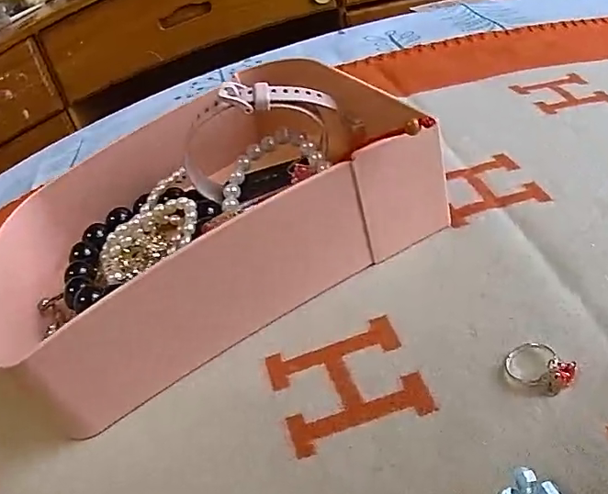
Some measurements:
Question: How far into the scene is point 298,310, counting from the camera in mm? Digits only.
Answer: 209

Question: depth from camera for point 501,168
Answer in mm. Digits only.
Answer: 246

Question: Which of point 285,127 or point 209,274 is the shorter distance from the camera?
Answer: point 209,274

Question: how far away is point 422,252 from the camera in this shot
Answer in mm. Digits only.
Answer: 215

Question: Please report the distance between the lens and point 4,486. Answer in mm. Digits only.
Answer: 190

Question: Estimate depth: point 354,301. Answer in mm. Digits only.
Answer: 204

